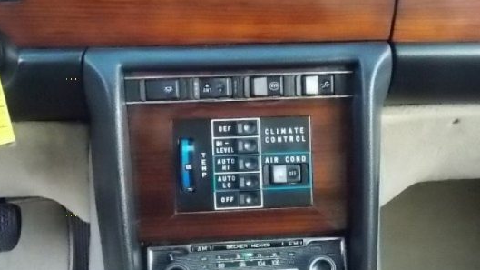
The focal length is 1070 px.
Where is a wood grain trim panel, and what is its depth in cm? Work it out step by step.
Location: (249, 219)
Edge pixels: (135, 177), (347, 165)
Size in the image = sqrt((347 - 135)**2 + (177 - 165)**2) = 212 px
Real size ~ 19.6 cm
Distance = focal length * real size / size in the image = 1070 * 19.6 / 212 = 98.9 cm
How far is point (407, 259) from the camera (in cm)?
141.2
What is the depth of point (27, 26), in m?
0.934
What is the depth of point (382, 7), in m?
0.945
